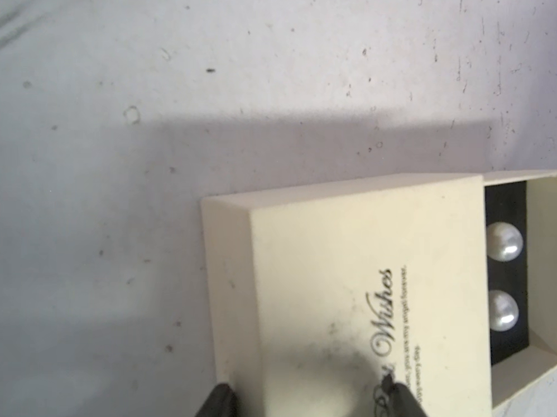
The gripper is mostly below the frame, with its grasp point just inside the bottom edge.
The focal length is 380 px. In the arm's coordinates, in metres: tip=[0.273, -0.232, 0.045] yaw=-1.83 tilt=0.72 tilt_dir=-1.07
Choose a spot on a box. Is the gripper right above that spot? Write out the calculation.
Box: pixel (349, 270)
Spot straight below the gripper: (318, 404)
Gap right in the picture ≈ 0.005 m
Gap up in the picture ≈ 0.032 m
Picture right, in the arm's axes = (cos(yaw), sin(yaw)) = (cos(-1.83), sin(-1.83)) = (-0.256, -0.967)
Picture up, in the arm's axes = (-sin(yaw), cos(yaw)) = (0.967, -0.256)
Move = gap right × picture right + gap up × picture up = 0.005 × (-0.256, -0.967) + 0.032 × (0.967, -0.256) = (0.030, -0.013) m
New position = tip + move = (0.273, -0.232) + (0.030, -0.013) = (0.303, -0.245) m
Distance to move = √(0.030² + (-0.013)²) = 0.033 m
Lined up (within 0.02 m)? 0.033 ≥ 0.02, so no
